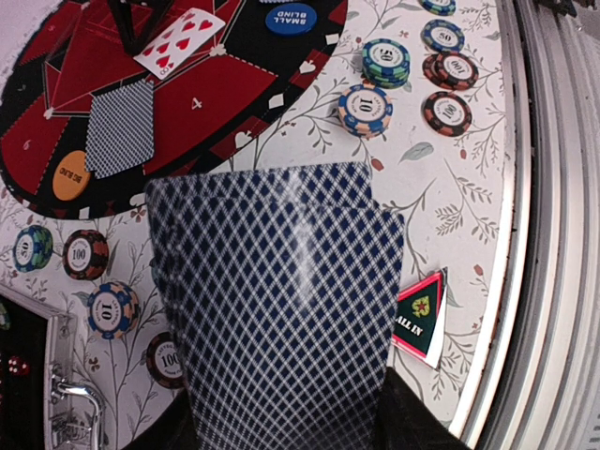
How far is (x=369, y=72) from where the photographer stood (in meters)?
0.229

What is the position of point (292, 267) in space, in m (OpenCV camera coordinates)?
(-0.001, 0.009, 0.062)

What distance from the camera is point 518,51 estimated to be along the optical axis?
9.93 inches

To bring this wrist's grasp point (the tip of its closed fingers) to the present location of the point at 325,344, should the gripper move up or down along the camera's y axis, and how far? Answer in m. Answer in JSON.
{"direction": "up", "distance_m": 0.025}

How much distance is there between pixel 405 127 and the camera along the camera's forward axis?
0.740 ft

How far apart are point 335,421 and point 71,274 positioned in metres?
0.227

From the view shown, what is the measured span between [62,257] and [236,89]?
0.209 m

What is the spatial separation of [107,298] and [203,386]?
0.569 ft

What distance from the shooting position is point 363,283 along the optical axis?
6.5cm

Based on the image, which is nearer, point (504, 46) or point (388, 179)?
point (388, 179)

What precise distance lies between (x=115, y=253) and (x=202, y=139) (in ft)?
0.371

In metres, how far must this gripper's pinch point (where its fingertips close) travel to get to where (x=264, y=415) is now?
0.030

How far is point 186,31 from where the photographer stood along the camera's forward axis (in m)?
0.267

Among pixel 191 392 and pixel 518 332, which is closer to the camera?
pixel 191 392

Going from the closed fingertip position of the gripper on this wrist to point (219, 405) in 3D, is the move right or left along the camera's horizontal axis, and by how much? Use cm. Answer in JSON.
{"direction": "left", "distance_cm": 1.8}

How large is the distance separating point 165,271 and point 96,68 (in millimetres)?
340

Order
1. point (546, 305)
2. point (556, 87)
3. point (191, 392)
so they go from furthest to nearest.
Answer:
point (556, 87) > point (546, 305) > point (191, 392)

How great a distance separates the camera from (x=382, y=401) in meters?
0.068

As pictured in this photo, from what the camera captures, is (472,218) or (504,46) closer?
(472,218)

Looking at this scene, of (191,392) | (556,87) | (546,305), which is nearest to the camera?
(191,392)

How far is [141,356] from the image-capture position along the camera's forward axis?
200 millimetres

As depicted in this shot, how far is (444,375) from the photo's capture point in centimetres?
17.9

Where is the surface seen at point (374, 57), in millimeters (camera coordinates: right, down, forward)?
(61, -128, 225)

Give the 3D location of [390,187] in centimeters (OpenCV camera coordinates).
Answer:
(6.4, -2.2, 21.5)

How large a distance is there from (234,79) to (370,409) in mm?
254

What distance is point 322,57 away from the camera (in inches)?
9.69

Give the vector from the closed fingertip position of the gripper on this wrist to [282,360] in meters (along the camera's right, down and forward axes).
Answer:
(-0.004, -0.022, -0.029)
